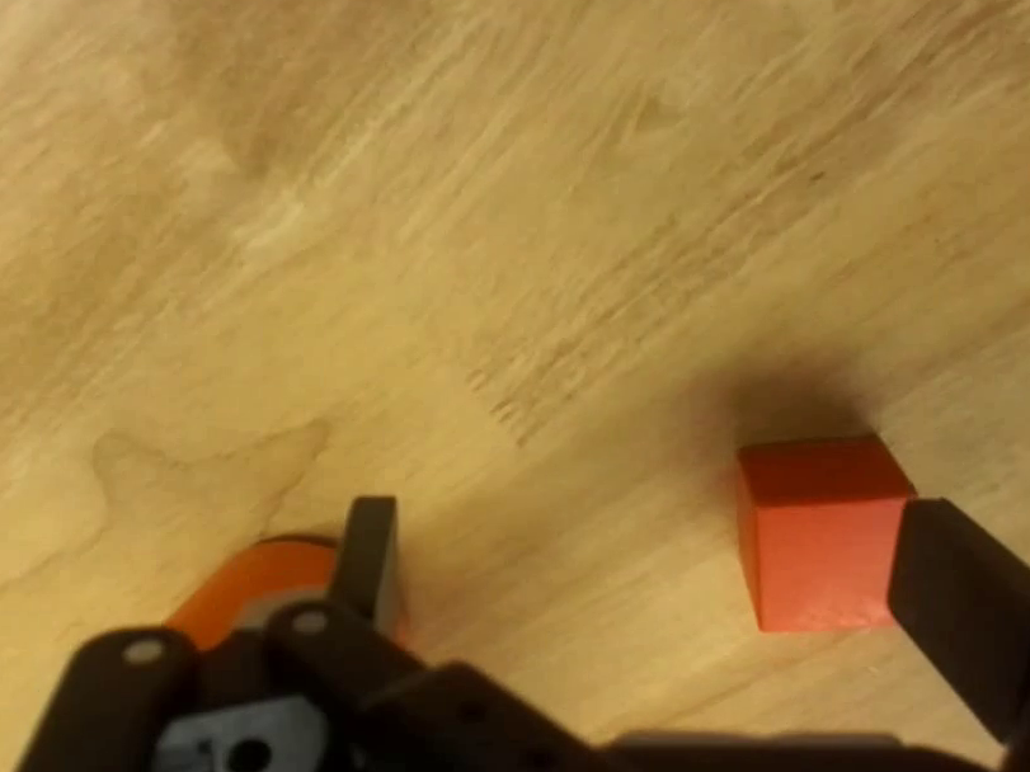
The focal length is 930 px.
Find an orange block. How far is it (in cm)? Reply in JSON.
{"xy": [824, 489], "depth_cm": 19.6}
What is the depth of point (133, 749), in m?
0.091
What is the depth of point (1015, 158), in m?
0.186
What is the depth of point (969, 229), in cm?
19.2
